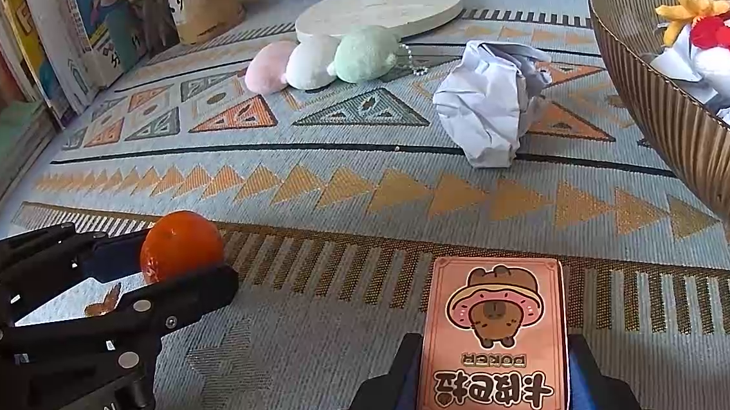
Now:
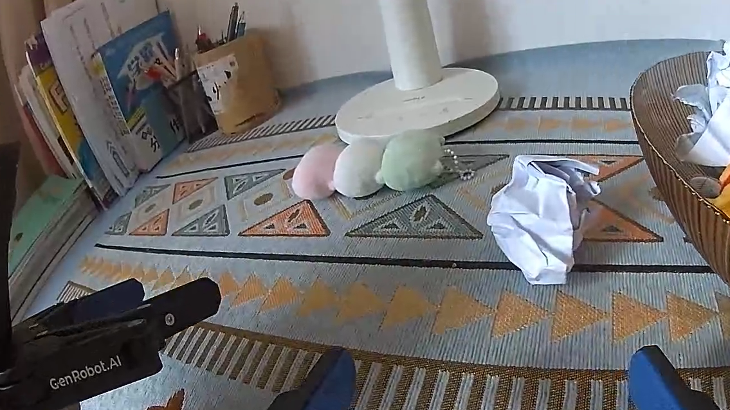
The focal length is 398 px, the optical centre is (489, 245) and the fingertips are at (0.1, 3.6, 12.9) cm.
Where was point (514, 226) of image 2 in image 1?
[460, 104]
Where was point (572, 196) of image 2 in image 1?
[522, 80]
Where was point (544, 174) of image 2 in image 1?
[495, 57]
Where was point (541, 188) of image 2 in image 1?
[491, 72]
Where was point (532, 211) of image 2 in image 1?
[480, 90]
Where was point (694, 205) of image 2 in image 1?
[645, 79]
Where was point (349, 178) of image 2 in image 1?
[301, 71]
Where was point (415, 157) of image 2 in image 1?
[369, 49]
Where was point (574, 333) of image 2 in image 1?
[515, 215]
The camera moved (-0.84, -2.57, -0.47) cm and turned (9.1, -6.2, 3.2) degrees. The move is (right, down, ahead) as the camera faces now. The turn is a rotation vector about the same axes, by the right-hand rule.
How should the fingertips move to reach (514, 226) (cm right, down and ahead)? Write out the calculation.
Same point in image 1: (460, 104)
Lens distortion: too large to triangulate
Depth by eye ≈ 18.0 cm
Right of the camera = (x − centre x) × depth / focal length = (514 − 489) × 18.0 / 398 = 1.1 cm
Down from the camera = (y − centre y) × depth / focal length = (226 − 245) × 18.0 / 398 = -0.9 cm
Offset = (right, down, depth) − fingertips = (1.1, -0.9, 18.0) − (0.1, 3.6, 12.9) = (1.0, -4.5, 5.1) cm
Would closing now pinch that exact spot? no
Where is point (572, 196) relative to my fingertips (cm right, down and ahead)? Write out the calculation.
Same point in image 1: (522, 80)
Lens distortion: too large to triangulate
Depth by eye ≈ 18.0 cm
Right of the camera = (x − centre x) × depth / focal length = (572 − 489) × 18.0 / 398 = 3.8 cm
Down from the camera = (y − centre y) × depth / focal length = (196 − 245) × 18.0 / 398 = -2.2 cm
Offset = (right, down, depth) − fingertips = (3.8, -2.2, 18.0) − (0.1, 3.6, 12.9) = (3.7, -5.8, 5.1) cm
Would closing now pinch that exact spot? no
